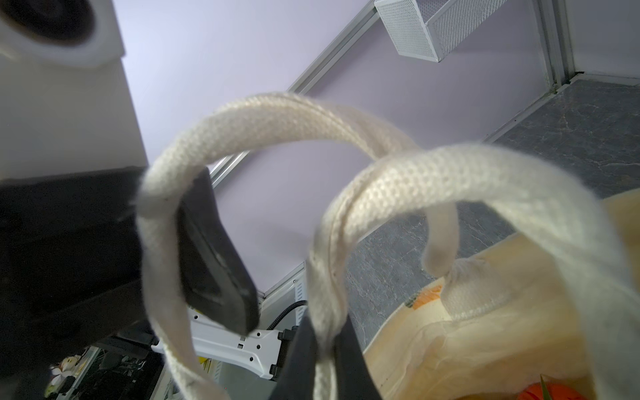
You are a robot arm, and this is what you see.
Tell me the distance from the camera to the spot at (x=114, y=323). It's about 89 mm away.
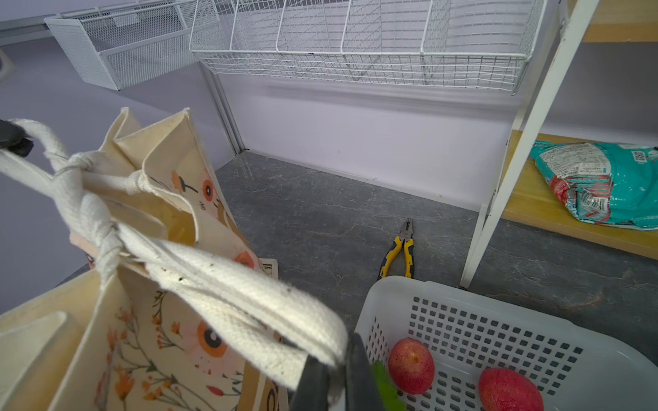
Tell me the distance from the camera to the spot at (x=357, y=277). It's about 443 mm away.
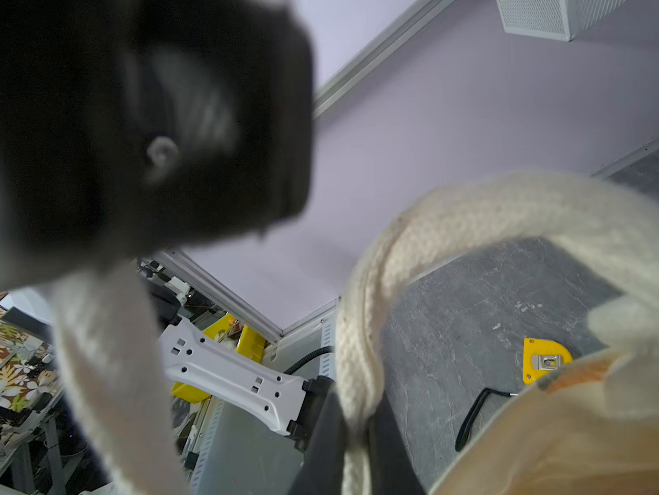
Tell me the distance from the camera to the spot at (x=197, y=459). It's about 718 mm away.
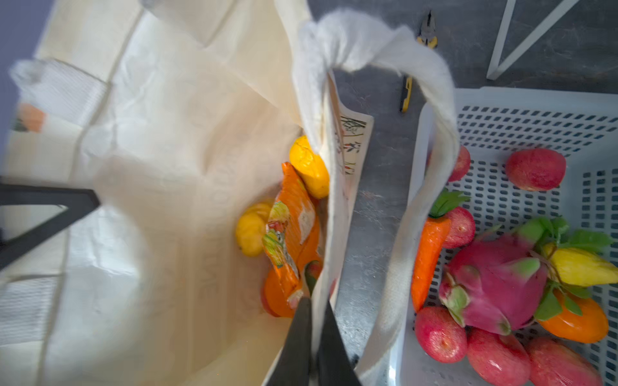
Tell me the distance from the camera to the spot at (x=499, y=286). It's about 231 mm away.
